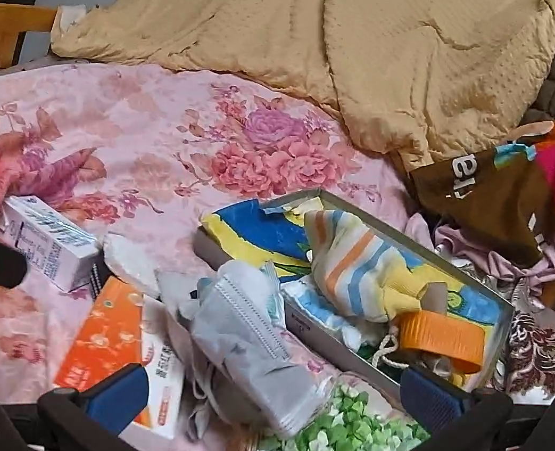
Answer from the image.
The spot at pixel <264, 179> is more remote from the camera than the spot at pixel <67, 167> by 11.0 in.
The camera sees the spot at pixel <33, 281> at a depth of 10.4 in.
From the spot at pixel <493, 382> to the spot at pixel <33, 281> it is 18.3 in.
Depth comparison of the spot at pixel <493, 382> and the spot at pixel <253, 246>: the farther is the spot at pixel <253, 246>.
